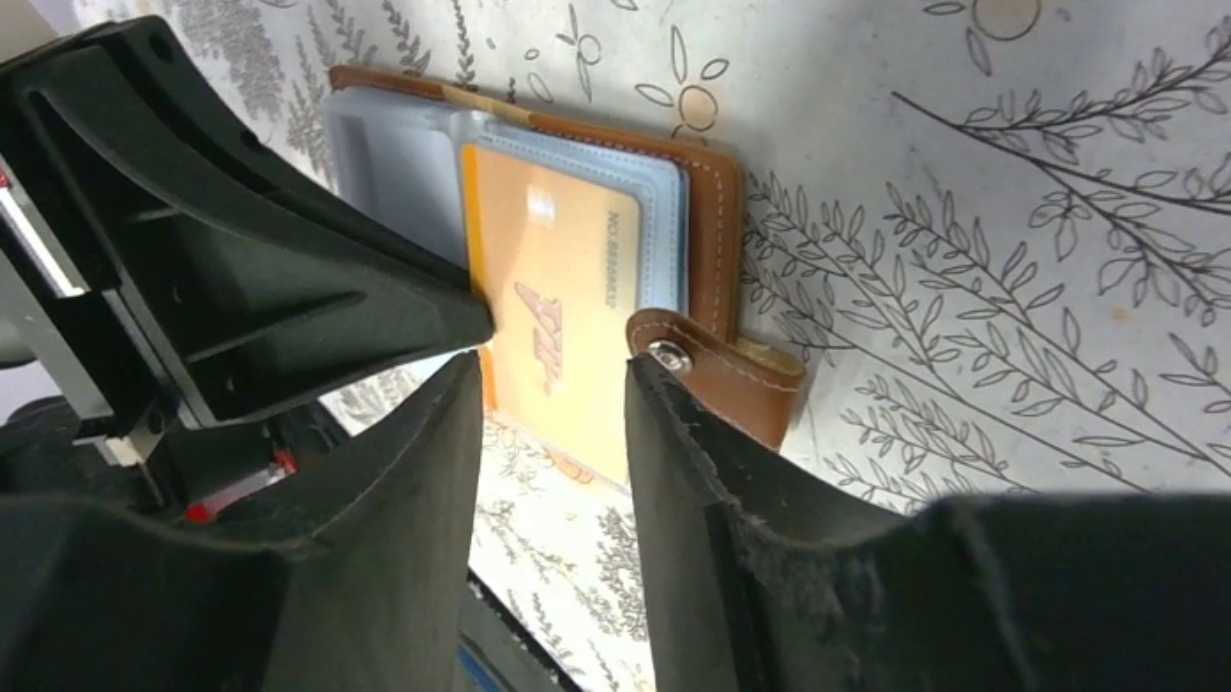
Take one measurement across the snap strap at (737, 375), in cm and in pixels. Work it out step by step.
Real size ≈ 3.8 cm
Edges: (641, 311), (792, 412)
Size in pixels = √((792 − 641)² + (412 − 311)²) = 182 px
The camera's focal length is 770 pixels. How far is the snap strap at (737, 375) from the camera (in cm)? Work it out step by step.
Distance from the camera = focal length × real size ÷ size in pixels = 770 × 3.8 ÷ 182 = 16.1 cm
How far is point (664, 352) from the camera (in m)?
0.164
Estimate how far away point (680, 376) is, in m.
0.163
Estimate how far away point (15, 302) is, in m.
0.175
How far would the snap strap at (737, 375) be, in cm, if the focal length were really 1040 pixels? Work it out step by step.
Distance from the camera = focal length × real size ÷ size in pixels = 1040 × 3.8 ÷ 182 = 21.7 cm
